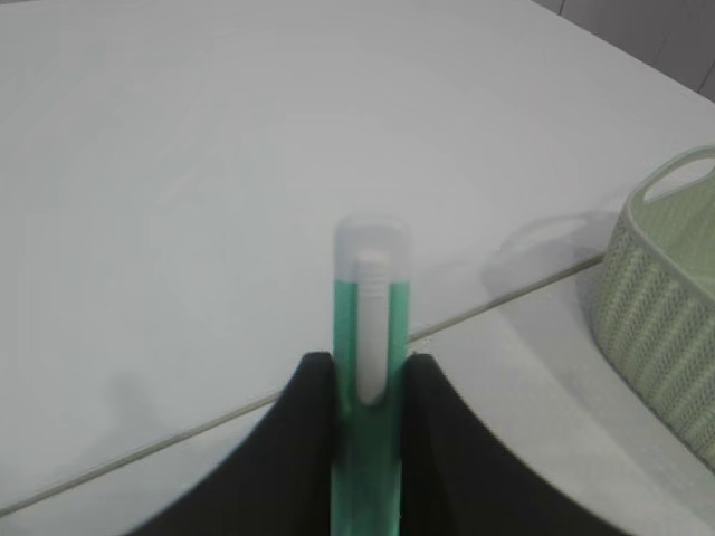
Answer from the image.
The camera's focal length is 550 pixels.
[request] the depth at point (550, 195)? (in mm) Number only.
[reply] 431
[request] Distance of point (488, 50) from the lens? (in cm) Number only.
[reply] 61.1
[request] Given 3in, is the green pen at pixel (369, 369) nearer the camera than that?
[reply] No
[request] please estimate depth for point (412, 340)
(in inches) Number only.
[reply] 12.7
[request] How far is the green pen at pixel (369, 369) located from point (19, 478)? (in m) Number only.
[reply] 0.224
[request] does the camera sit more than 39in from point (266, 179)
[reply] No
